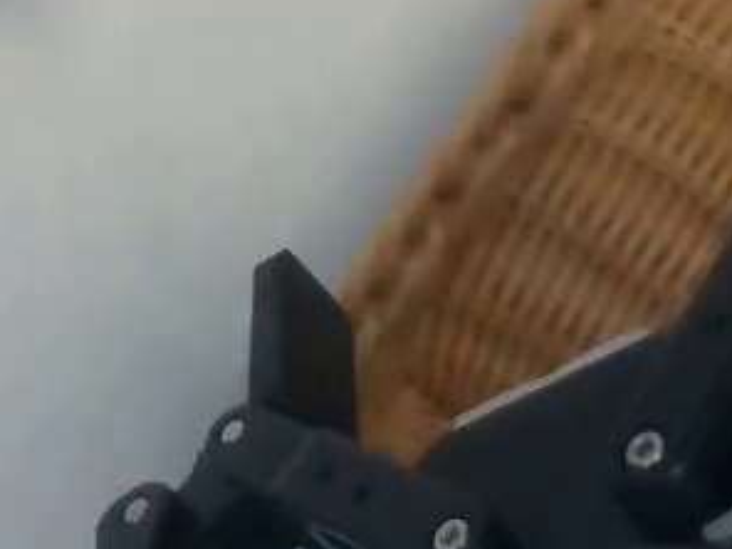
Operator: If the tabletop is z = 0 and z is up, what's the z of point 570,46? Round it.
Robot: 0.06 m.
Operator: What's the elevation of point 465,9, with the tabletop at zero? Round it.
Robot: 0.00 m.
